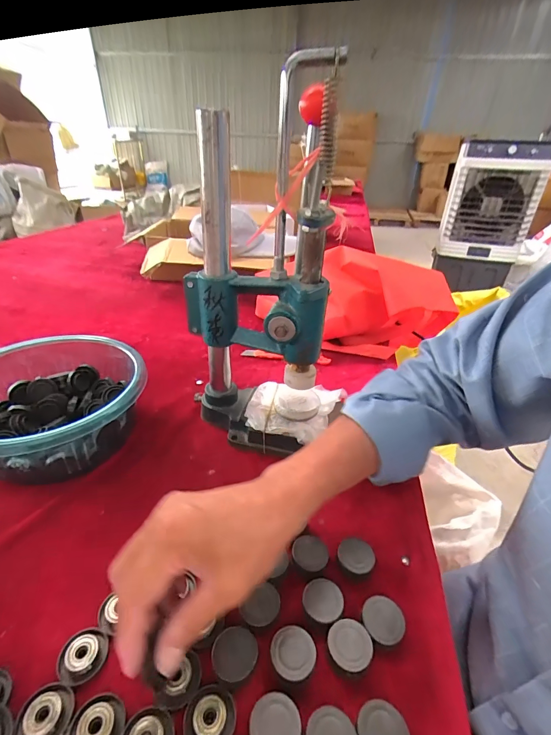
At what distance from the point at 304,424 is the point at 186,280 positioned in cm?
22.0

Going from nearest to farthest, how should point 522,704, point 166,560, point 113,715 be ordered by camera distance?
1. point 166,560
2. point 113,715
3. point 522,704

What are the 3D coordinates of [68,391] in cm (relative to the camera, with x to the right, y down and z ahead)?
(-27.8, 3.3, 46.5)

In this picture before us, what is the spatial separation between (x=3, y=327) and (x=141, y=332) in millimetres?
263

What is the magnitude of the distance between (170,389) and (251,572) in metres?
0.356

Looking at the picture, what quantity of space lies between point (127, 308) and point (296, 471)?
69.0cm

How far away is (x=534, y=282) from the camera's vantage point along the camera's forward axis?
11.36 inches

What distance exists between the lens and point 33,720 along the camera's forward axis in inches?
8.68

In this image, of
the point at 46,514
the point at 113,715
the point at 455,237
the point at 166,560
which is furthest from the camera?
the point at 455,237

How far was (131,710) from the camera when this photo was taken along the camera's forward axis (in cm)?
23.0

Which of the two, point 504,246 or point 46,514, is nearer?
point 46,514

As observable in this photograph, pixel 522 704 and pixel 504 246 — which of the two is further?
pixel 504 246

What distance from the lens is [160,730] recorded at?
0.728 feet

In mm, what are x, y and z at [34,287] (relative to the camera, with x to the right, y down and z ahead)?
(-609, -201, 874)

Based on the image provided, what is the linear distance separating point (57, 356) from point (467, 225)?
2.714 metres

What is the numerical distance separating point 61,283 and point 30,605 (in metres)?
0.853

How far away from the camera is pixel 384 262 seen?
2.038 ft

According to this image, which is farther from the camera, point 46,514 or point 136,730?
point 46,514

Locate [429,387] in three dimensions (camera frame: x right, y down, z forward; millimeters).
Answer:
(147, 19, 331)

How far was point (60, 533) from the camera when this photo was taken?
33.5 centimetres

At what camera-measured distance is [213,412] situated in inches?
18.09

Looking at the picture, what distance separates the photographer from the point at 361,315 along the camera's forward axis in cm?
61.9

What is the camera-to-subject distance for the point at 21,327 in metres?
0.704
